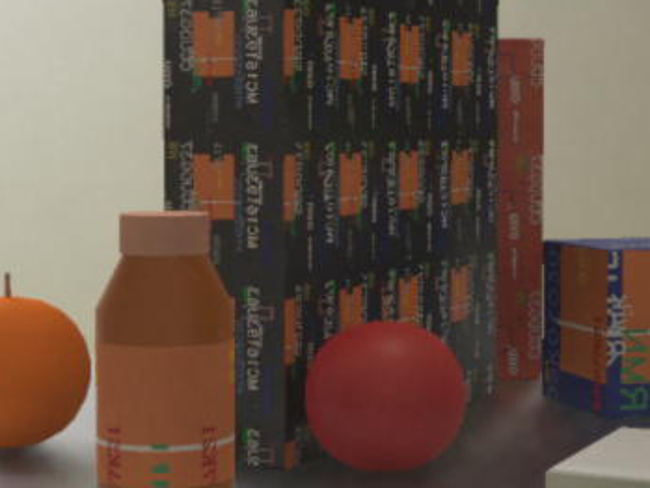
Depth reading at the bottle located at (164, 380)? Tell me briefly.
Roughly 52.6cm from the viewpoint.

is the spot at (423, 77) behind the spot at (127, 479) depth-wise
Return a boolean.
True

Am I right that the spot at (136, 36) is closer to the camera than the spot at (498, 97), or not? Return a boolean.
False

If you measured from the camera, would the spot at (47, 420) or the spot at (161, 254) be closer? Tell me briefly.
Looks like the spot at (161, 254).

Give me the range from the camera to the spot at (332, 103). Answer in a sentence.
It's 65.1cm away.

